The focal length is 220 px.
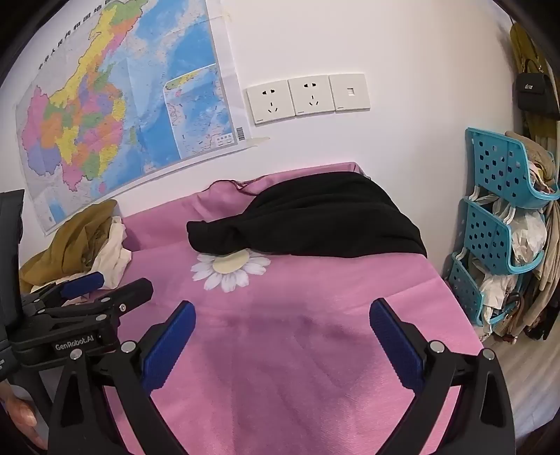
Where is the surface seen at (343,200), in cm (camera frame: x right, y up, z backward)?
(11.5, 7.4, -37.7)

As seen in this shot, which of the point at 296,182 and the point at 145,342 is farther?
the point at 296,182

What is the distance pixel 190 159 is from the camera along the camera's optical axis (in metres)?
0.43

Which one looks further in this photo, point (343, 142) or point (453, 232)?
point (453, 232)

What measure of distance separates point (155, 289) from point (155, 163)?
302 mm

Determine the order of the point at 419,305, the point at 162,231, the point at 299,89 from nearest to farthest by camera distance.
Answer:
the point at 419,305
the point at 299,89
the point at 162,231

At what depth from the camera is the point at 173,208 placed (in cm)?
47.4

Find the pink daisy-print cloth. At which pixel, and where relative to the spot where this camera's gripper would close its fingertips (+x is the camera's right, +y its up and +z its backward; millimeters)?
(298,368), offset (15, -83, -46)

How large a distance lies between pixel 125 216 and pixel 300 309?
21.76 inches

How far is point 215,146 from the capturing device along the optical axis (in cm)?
41.6

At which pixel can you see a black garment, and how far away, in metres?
(315, 221), 0.309 metres

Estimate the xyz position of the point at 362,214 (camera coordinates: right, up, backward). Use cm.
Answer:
(11.9, 3.8, -29.5)

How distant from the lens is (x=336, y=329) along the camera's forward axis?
202 mm

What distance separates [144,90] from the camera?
0.32 m

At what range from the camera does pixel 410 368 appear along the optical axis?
61 mm

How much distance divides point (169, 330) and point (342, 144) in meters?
0.47

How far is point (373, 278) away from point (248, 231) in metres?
0.19

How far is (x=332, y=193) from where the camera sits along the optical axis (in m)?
0.40

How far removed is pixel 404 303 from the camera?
202 mm
